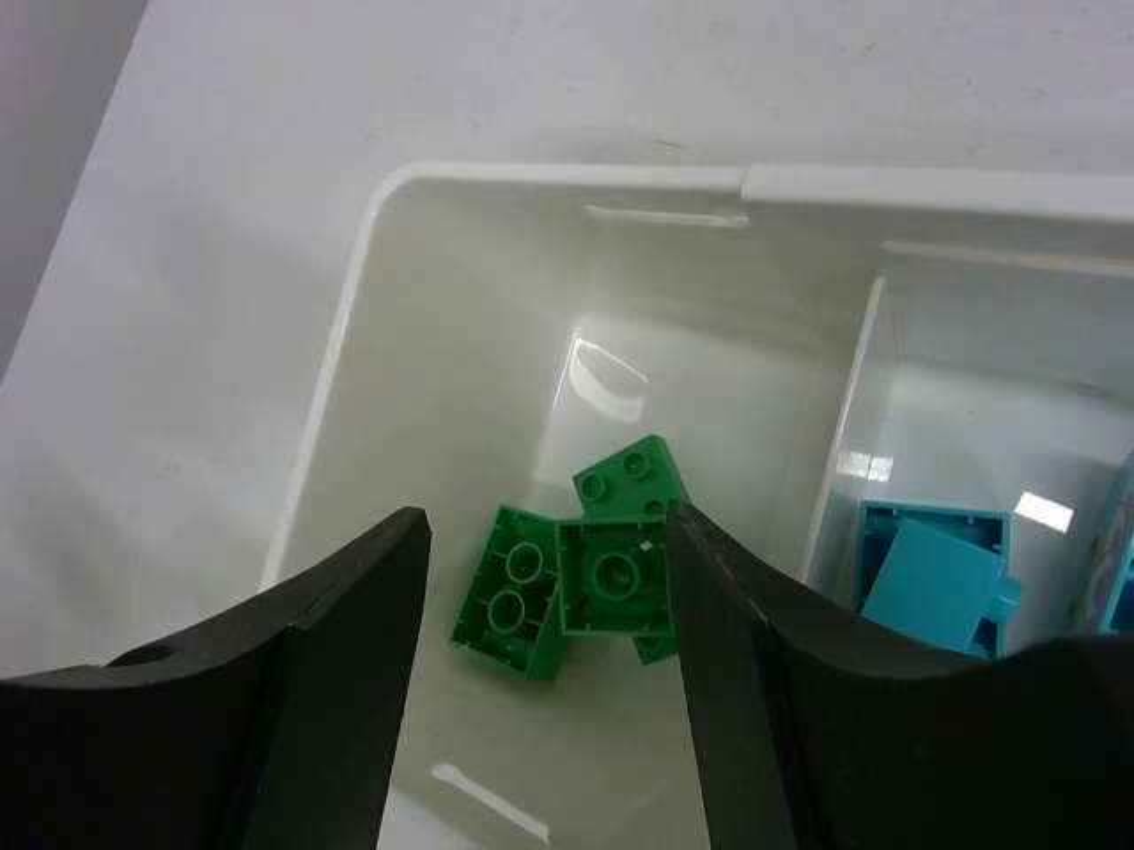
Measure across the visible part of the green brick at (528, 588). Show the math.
Actual span ≈ 4.7 cm
Edges: (501, 662), (554, 523)
Apparent span = √((554 − 501)² + (662 − 523)²) = 149 px
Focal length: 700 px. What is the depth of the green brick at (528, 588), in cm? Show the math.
Distance from the camera = focal length × actual span ÷ apparent span = 700 × 4.7 ÷ 149 = 22.1 cm
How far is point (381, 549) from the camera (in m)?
0.12
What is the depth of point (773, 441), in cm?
21.0
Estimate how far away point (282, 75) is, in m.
0.36
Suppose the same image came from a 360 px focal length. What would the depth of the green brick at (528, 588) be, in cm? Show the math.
Distance from the camera = focal length × actual span ÷ apparent span = 360 × 4.7 ÷ 149 = 11.4 cm
